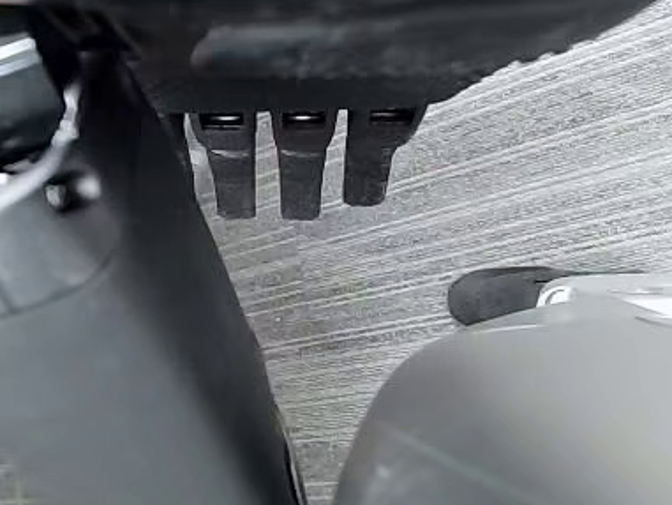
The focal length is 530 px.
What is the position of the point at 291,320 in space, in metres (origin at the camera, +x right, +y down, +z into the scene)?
(-0.056, 0.085, 0.654)

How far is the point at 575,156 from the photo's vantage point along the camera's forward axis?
0.561 m

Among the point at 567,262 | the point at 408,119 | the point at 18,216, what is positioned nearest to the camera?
the point at 18,216

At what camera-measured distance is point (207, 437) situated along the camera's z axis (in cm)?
6.2

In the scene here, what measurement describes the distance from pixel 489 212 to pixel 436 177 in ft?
0.219

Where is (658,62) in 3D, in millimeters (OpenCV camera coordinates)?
(297, -176, 543)

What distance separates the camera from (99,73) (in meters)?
0.052

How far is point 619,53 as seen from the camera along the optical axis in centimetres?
55.2

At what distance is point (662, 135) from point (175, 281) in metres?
0.589

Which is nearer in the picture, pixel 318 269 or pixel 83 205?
pixel 83 205

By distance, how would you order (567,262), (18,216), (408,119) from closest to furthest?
(18,216) → (408,119) → (567,262)

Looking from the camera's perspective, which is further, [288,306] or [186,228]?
[288,306]

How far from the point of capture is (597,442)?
13.2 centimetres

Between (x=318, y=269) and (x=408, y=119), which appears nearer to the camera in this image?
(x=408, y=119)

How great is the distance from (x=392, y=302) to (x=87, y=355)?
0.572 m

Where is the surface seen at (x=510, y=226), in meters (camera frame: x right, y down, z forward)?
(0.175, -0.026, 0.576)

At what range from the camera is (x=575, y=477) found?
0.124m

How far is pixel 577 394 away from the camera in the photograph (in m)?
0.146

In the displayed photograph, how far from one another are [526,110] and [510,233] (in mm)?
126

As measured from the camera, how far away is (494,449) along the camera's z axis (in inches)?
5.09

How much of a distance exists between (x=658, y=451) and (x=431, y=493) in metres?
0.054

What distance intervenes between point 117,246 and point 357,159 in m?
0.105

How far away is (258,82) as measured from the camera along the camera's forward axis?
0.080 metres
